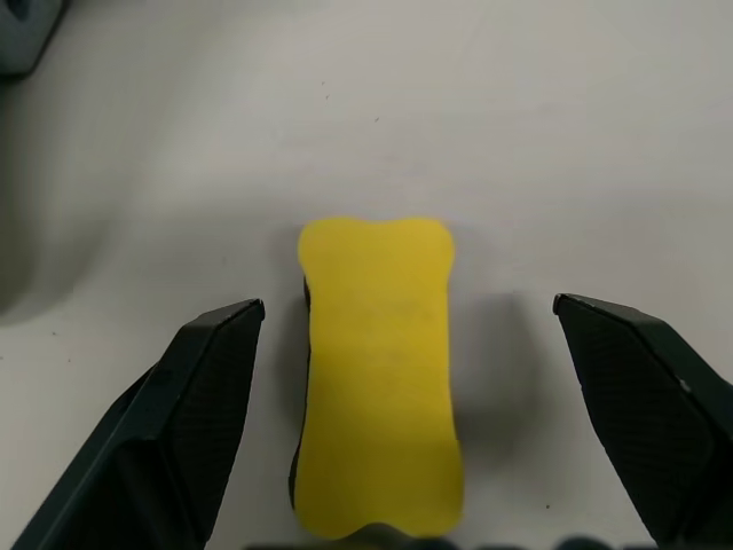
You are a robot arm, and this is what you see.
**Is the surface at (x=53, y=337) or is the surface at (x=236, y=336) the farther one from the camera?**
The surface at (x=53, y=337)

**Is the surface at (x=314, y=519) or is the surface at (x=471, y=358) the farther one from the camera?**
The surface at (x=471, y=358)

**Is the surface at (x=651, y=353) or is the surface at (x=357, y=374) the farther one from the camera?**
The surface at (x=357, y=374)

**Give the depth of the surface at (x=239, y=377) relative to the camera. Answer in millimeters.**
83 mm

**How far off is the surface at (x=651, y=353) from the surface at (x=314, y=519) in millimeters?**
65 mm

